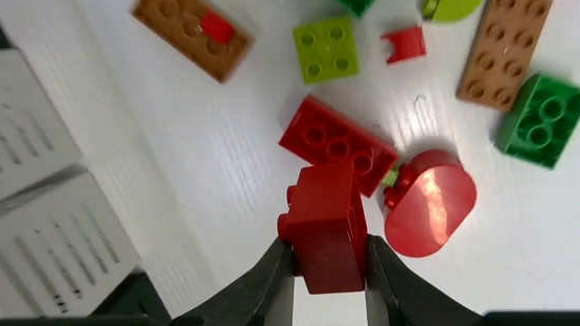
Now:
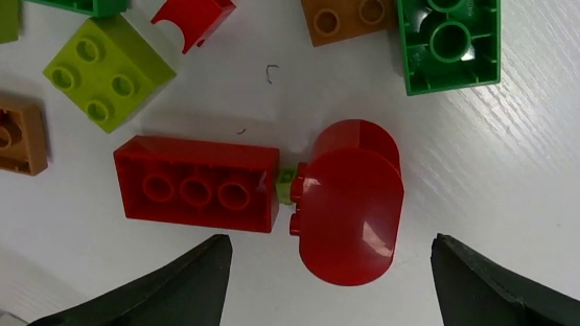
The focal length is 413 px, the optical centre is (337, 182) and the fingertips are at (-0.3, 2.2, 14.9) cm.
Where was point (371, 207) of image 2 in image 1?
[449, 208]
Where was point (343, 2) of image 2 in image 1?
[492, 85]
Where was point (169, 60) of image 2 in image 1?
[361, 61]
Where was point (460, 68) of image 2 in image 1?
[534, 153]
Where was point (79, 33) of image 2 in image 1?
[339, 22]
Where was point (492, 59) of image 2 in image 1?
[555, 156]
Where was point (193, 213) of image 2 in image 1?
[324, 162]
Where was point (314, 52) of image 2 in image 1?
[452, 102]
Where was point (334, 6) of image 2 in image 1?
[487, 85]
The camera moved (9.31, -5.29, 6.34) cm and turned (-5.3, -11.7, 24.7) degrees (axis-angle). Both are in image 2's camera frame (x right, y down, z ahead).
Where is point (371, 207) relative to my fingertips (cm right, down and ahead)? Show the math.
Match in image 1: (449, 208)
Lens distortion: small
With the camera's turn undone = (449, 208) rotated by (5.3, 11.7, -24.7) degrees = (537, 99)
Parallax in x = 537 - 371 = 166 px
Pixels from centre = 537 - 337 = 200 px
Depth = (focal length * move right - pixels from centre * move ahead) / parallax = (413 * 9.31 - 200 * 6.34) / 166 = (3845.03 - 1268) / 166 = 2577.03 / 166 = 15.5 cm
Right of the camera = (x - centre x) * depth / focal length = (371 - 337) * 15.5 / 413 = 1.3 cm
Down from the camera = (y - centre y) * depth / focal length = (207 - 182) * 15.5 / 413 = 0.9 cm
Offset = (right, down, depth) - fingertips = (1.3, 0.9, 15.5) - (-0.3, 2.2, 14.9) = (1.6, -1.3, 0.6) cm
Is that point where the fingertips would close? maybe
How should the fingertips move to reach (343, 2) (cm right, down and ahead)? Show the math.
Match in image 1: (492, 85)
Lens distortion: small
With the camera's turn undone = (492, 85) rotated by (5.3, 11.7, -24.7) degrees = (529, -50)
Parallax in x = 529 - 343 = 186 px
Pixels from centre = 529 - 337 = 192 px
Depth = (focal length * move right - pixels from centre * move ahead) / parallax = (413 * 9.31 - 192 * 6.34) / 186 = (3845.03 - 1217.28) / 186 = 2627.75 / 186 = 14.1 cm
Right of the camera = (x - centre x) * depth / focal length = (343 - 337) * 14.1 / 413 = 0.2 cm
Down from the camera = (y - centre y) * depth / focal length = (2 - 182) * 14.1 / 413 = -6.1 cm
Offset = (right, down, depth) - fingertips = (0.2, -6.1, 14.1) - (-0.3, 2.2, 14.9) = (0.5, -8.3, -0.8) cm
Is that point where the fingertips would close? no
